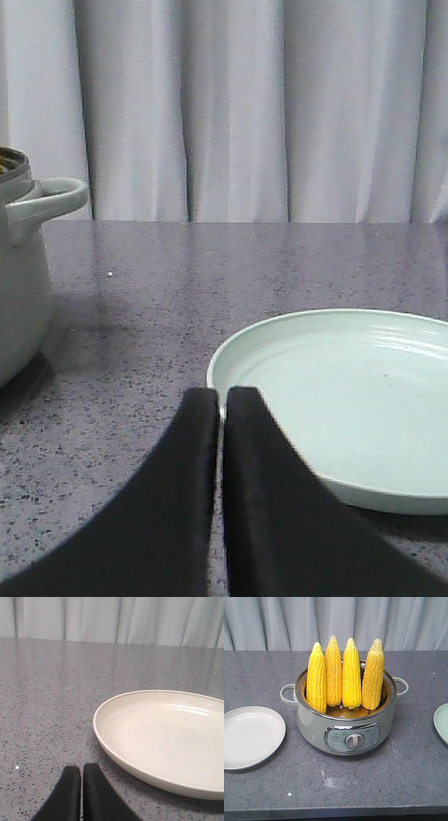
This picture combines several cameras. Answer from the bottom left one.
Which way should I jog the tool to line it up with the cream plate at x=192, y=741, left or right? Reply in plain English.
That's right.
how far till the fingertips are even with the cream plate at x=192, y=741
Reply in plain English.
Roughly 19.8 cm.
